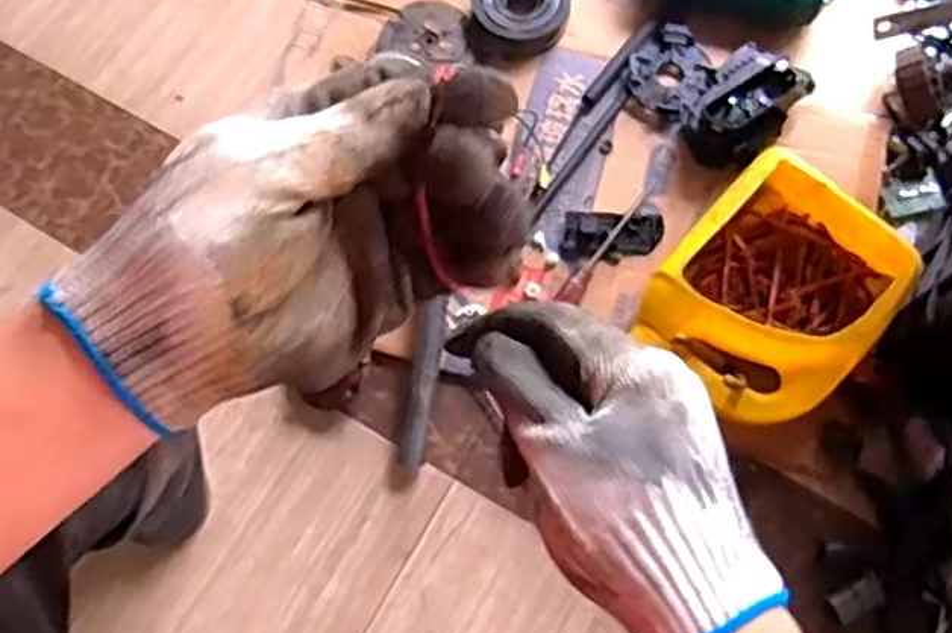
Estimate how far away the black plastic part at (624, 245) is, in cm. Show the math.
Opposite edges: (561, 236), (663, 236)
Physical span ≈ 10.0 cm
Apparent span = 663 − 561 = 102 px
Focal length ≈ 880 px
Distance from the camera = focal length × physical span ÷ apparent span = 880 × 10.0 ÷ 102 = 86.3 cm
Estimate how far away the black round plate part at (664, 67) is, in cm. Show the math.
Opposite edges: (692, 33), (631, 100)
Physical span ≈ 9.5 cm
Apparent span = √((692 − 631)² + (100 − 33)²) = 91 px
Distance from the camera = focal length × physical span ÷ apparent span = 880 × 9.5 ÷ 91 = 91.9 cm
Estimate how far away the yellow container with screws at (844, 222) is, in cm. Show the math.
Opposite edges: (878, 215), (715, 409)
Physical span ≈ 23.1 cm
Apparent span = √((878 − 715)² + (409 − 215)²) = 253 px
Distance from the camera = focal length × physical span ÷ apparent span = 880 × 23.1 ÷ 253 = 80.3 cm
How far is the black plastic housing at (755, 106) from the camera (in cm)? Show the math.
Opposite edges: (781, 56), (700, 165)
Physical span ≈ 13.5 cm
Apparent span = √((781 − 700)² + (165 − 56)²) = 136 px
Distance from the camera = focal length × physical span ÷ apparent span = 880 × 13.5 ÷ 136 = 87.4 cm
